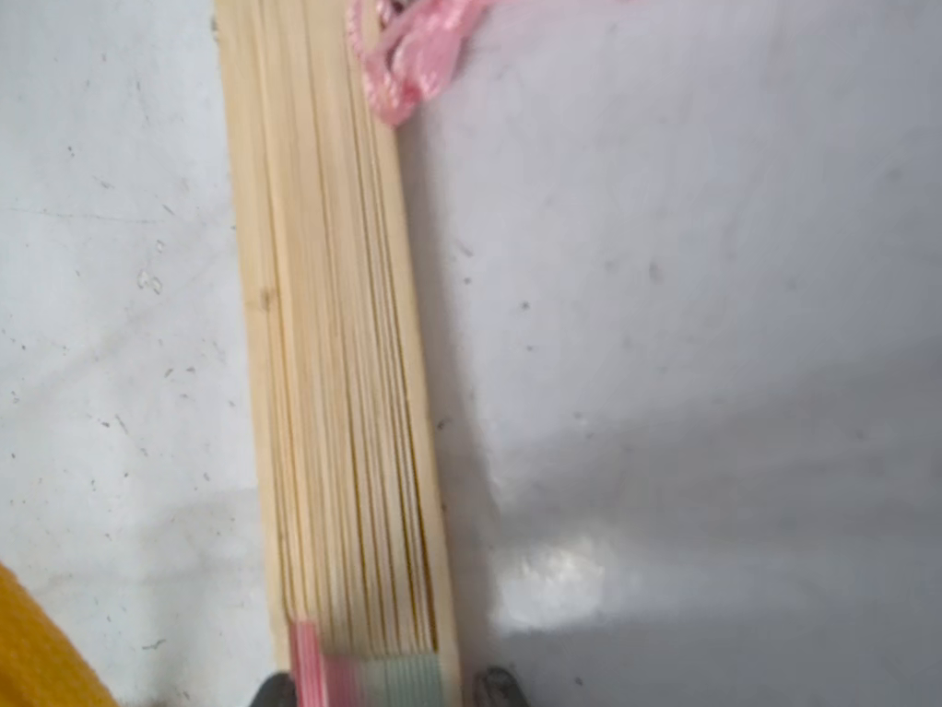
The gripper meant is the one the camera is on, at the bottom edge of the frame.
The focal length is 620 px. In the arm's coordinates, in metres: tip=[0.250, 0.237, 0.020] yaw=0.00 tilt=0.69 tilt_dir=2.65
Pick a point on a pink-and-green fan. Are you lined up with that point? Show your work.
Pink-and-green fan: pixel (342, 324)
Spot straight below the gripper: (397, 706)
Offset right in the image: about -0.010 m
Offset up in the image: about 0.054 m
Image right, in the arm's axes = (cos(yaw), sin(yaw)) = (cos(0.00), sin(0.00)) = (1.000, 0.000)
Image up, in the arm's axes = (-sin(yaw), cos(yaw)) = (0.000, 1.000)
Move = offset right * image right + offset up * image up = -0.010 * (1.000, 0.000) + 0.054 * (0.000, 1.000) = (-0.010, 0.054) m
New position = tip + move = (0.250, 0.237) + (-0.010, 0.054) = (0.240, 0.291) m
Length of the move = sqrt((-0.010)^2 + 0.054^2) = 0.055 m
Lined up (within 0.02 m)? 0.055 >= 0.02, so no
